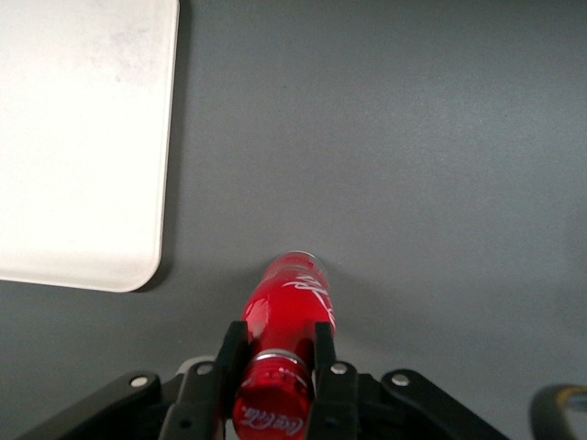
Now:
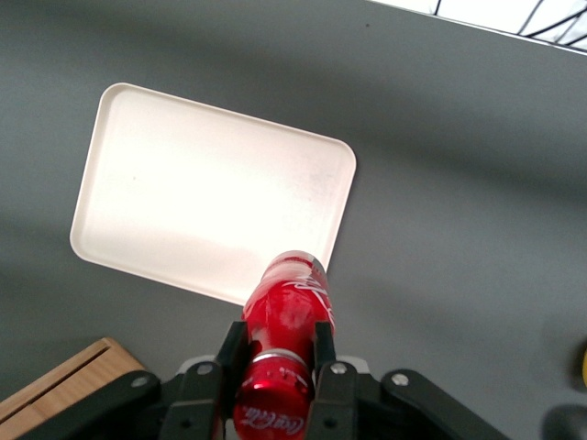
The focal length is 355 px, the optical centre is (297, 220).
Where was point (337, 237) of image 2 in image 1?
[178, 136]
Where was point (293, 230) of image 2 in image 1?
[102, 138]
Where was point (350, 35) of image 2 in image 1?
out of view
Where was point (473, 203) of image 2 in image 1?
[402, 32]
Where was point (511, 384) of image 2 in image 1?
[528, 340]
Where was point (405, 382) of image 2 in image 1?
on the gripper
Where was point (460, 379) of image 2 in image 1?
[439, 346]
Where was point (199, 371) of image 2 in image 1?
on the gripper
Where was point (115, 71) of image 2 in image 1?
out of view
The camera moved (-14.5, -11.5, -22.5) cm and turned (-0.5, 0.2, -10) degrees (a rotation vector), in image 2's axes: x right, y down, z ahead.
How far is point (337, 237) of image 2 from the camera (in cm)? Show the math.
In image 1: (178, 136)
Lens distortion: small
Without the rotation = (178, 136) rotated by (0.5, -0.2, 10) degrees = (193, 113)
Parallax in x = 193 - 337 = -144 px
Pixels from centre = 193 - 297 = -104 px
Depth = (focal length * move right - pixels from centre * move ahead) / parallax = (355 * (-14.5) - (-104) * (-22.5)) / (-144) = (-5147.5 - 2340) / (-144) = -7487.5 / (-144) = 52.0 cm
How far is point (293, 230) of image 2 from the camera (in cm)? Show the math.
In image 1: (102, 138)
Lens distortion: small
Without the rotation = (102, 138) rotated by (0.5, -0.2, 10) degrees = (117, 102)
Parallax in x = 117 - 293 = -176 px
Pixels from centre = 117 - 297 = -180 px
Depth = (focal length * move right - pixels from centre * move ahead) / parallax = (355 * (-14.5) - (-180) * (-22.5)) / (-176) = (-5147.5 - 4050) / (-176) = -9197.5 / (-176) = 52.3 cm
